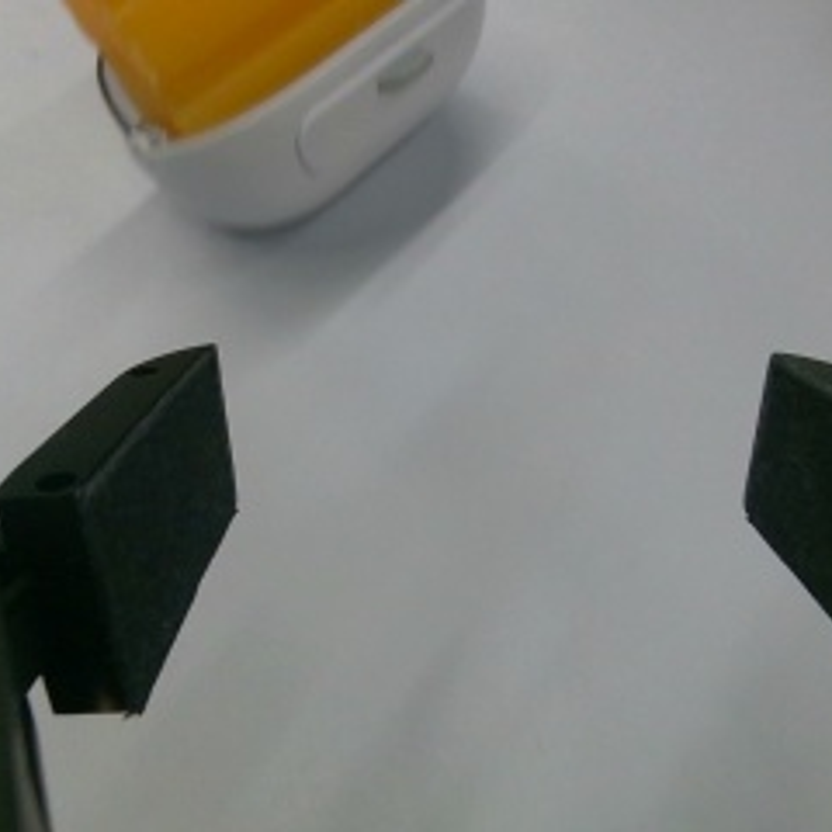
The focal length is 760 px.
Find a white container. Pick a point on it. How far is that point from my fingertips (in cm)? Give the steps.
Where the fingertips would meet: pixel (507, 429), depth ≈ 11.2 cm
White container: pixel (258, 171), depth ≈ 20.9 cm
Forward = object depth - fingertip depth = 20.9 - 11.2 = 9.7 cm
Right of the fingertips ≈ -6.1 cm
Down from the fingertips ≈ -7.0 cm
Total distance = √(forward² + right² + down²) = √(9.7² + (-6.1)² + (-7.0)²) = 13.4 cm
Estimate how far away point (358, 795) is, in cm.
18.0
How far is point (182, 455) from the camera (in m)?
0.09
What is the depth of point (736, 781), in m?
0.18
